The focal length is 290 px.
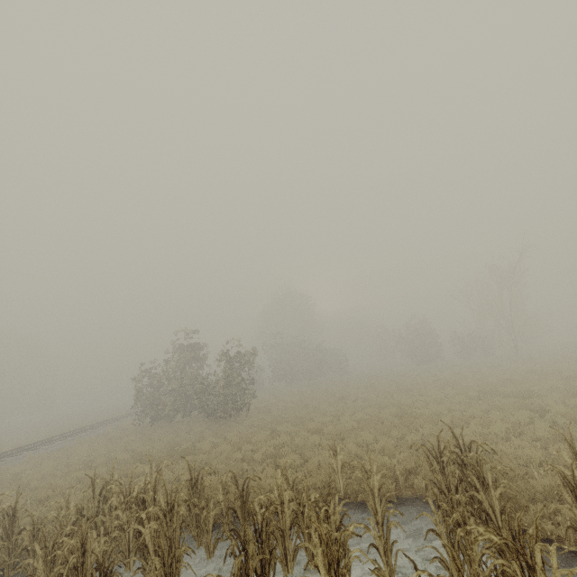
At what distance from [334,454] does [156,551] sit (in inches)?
178

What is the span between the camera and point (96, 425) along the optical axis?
25.9 metres

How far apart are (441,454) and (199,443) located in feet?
42.7

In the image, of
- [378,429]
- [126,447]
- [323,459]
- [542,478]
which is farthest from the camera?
[126,447]

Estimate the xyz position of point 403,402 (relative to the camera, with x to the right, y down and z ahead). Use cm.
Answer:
(646, 641, 1622)

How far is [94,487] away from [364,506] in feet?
21.7

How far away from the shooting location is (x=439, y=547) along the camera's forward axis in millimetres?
5496

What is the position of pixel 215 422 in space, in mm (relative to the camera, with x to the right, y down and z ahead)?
(-5130, 9347, 20141)

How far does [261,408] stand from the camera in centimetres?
2105

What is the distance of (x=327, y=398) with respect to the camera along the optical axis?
22.7 metres

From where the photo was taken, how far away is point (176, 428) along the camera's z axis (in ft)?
65.4

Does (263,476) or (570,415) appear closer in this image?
(263,476)

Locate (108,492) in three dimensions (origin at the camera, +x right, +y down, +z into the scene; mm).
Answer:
(-4410, 5007, 7074)

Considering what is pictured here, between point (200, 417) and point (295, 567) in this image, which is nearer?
point (295, 567)

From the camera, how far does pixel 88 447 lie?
16703mm

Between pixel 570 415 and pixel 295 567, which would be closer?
pixel 295 567

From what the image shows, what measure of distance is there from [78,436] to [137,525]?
20925 millimetres

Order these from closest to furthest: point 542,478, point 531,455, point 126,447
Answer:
1. point 542,478
2. point 531,455
3. point 126,447

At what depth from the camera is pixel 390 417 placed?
13555 millimetres
